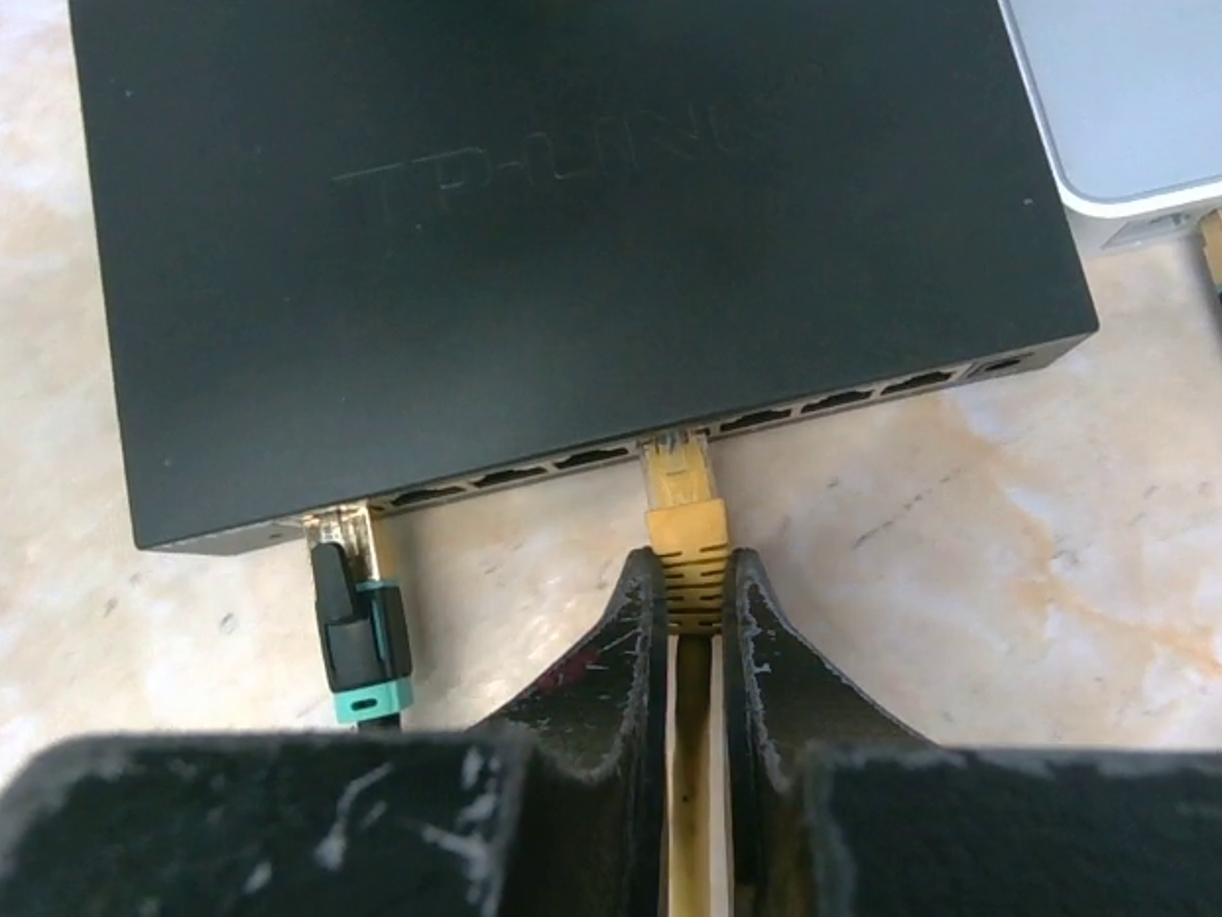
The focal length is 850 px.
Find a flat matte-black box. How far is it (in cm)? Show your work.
Pixel: (544, 229)
Endpoints: (103, 284), (1023, 90)
Size in pixels = √((1023 - 103)² + (284 - 90)²) = 940 px
True size ≈ 15.6 cm
Distance = focal length × true size / size in pixels = 850 × 15.6 / 940 = 14.1 cm
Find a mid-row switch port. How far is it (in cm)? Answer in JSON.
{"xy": [677, 441], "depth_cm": 14.6}
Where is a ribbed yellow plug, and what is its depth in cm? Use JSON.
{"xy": [685, 508], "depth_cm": 14.2}
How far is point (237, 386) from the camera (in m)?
0.14
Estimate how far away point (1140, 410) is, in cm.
16.1
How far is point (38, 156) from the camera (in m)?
0.17
